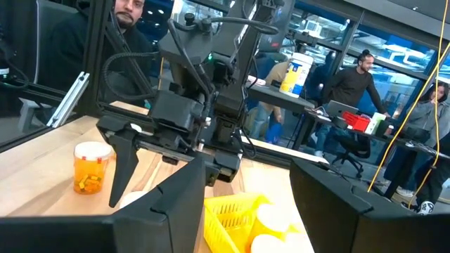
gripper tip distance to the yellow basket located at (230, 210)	24.9 cm.
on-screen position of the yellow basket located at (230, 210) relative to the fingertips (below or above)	Below.
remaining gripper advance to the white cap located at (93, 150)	19.3 cm.
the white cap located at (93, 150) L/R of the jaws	Left.
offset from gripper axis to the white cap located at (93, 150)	Left 20.4 cm / down 9.0 cm.
